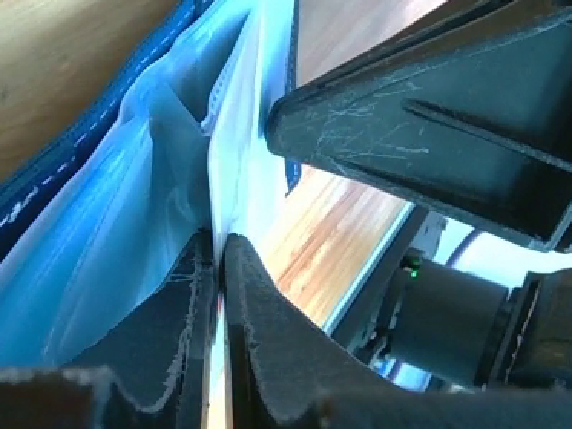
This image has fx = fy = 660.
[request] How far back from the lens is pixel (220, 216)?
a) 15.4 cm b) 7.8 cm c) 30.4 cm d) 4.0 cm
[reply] a
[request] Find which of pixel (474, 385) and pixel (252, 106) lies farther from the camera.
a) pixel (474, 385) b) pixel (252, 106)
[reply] a
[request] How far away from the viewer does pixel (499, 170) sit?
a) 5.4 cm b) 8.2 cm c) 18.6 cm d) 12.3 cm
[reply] c
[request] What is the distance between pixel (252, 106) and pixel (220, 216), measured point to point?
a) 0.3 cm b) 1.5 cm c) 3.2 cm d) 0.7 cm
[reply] c
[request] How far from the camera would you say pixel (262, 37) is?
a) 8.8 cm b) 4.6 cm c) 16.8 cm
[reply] c
